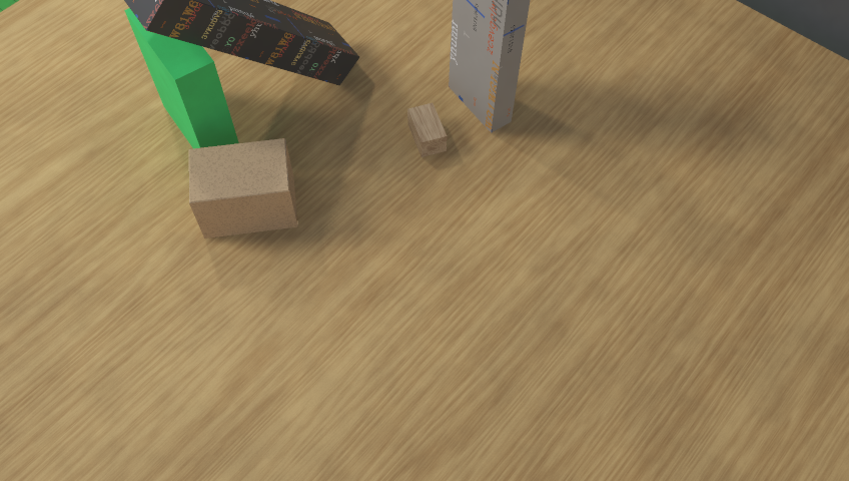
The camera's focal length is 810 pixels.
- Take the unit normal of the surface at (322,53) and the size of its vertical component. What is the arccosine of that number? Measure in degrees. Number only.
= 90
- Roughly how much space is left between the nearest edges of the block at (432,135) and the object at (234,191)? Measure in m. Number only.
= 0.109
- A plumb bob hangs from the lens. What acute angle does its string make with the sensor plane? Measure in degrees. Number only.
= 59
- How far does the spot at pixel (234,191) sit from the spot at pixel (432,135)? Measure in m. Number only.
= 0.174
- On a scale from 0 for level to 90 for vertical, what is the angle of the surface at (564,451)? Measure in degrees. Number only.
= 0
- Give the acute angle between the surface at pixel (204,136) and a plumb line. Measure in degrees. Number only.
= 0
